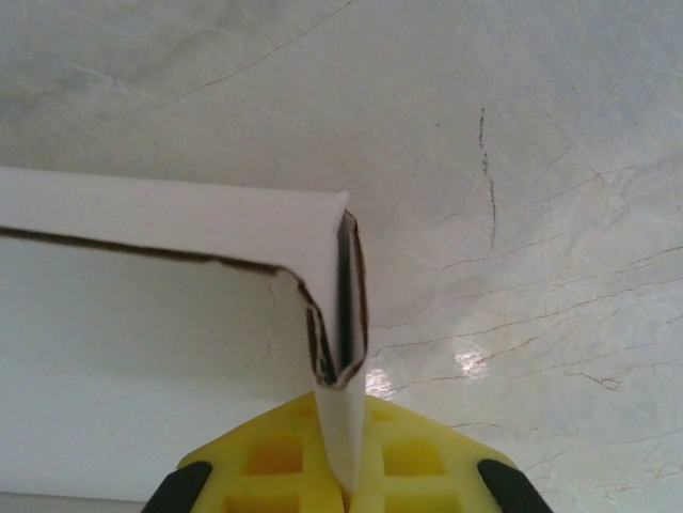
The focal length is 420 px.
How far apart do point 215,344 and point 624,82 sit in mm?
153

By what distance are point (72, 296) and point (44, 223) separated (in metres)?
0.023

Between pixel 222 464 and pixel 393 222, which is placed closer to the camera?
pixel 222 464

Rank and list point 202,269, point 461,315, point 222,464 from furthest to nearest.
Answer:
point 461,315 > point 202,269 > point 222,464

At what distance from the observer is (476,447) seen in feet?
0.221

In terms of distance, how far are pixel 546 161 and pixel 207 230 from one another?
110 millimetres

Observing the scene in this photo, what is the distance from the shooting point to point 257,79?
0.417 feet

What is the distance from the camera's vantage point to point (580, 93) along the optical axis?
0.132 m

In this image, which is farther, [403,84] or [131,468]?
[131,468]

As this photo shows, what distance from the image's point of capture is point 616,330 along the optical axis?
0.152m

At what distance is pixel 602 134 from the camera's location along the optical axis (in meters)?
0.135

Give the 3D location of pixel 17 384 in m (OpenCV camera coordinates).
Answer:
(-0.107, 0.042, 0.140)

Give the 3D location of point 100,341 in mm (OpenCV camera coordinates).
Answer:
(-74, 26, 131)

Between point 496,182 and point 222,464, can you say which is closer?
point 222,464

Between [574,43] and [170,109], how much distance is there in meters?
0.126

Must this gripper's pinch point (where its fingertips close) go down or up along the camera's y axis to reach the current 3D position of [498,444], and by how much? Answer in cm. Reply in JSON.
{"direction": "down", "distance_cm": 3.7}

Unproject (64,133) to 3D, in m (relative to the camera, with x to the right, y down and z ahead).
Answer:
(-0.084, -0.039, 0.128)

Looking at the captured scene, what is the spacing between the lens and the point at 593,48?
12.9cm

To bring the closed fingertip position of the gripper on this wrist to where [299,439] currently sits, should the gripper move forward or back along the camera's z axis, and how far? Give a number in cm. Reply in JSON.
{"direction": "back", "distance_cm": 2.2}

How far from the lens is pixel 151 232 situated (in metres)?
0.121

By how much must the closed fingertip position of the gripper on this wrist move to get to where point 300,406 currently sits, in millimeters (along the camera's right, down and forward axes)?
(-9, -6, -10)

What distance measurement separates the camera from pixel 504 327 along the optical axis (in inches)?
5.89

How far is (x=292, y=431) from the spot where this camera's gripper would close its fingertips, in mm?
22

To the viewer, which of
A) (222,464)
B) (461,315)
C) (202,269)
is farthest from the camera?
(461,315)

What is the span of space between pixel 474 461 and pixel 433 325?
0.284 ft

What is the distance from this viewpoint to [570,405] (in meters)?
0.159

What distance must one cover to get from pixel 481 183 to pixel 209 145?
88 mm
